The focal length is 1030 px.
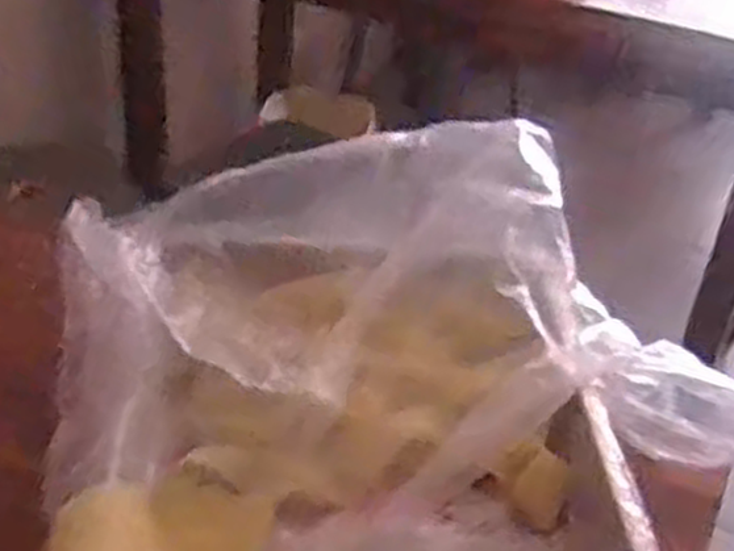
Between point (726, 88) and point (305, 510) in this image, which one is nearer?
point (305, 510)

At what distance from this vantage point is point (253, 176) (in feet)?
2.305

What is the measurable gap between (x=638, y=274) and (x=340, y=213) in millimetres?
1395

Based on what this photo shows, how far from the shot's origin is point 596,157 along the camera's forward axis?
1995 mm

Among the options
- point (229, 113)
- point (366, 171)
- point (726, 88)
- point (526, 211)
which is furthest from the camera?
point (726, 88)

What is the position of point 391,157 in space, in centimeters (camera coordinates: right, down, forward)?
(1.5, -7.9, 70.9)

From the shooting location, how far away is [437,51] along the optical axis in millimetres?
1920

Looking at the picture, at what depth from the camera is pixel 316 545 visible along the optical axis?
519 mm

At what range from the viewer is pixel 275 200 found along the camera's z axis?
70.2cm

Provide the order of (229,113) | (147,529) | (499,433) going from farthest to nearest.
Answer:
(229,113) > (499,433) > (147,529)

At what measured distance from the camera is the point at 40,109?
143.5cm

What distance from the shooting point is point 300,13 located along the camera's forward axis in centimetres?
167.9

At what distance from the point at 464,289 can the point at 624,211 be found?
1441mm

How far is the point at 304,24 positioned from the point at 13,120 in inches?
20.16

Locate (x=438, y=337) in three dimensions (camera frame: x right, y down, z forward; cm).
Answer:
(4.3, 3.8, 63.3)

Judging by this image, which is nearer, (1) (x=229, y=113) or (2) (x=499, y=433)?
(2) (x=499, y=433)

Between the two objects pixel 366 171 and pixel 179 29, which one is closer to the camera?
pixel 366 171

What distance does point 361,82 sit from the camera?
1.863 meters

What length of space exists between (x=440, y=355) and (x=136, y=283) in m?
0.190

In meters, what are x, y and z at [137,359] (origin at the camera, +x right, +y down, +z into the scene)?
(-0.126, 0.046, 0.556)

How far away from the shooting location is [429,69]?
1927 millimetres

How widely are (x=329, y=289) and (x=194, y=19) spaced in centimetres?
95.5

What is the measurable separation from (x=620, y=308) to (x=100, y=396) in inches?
61.82
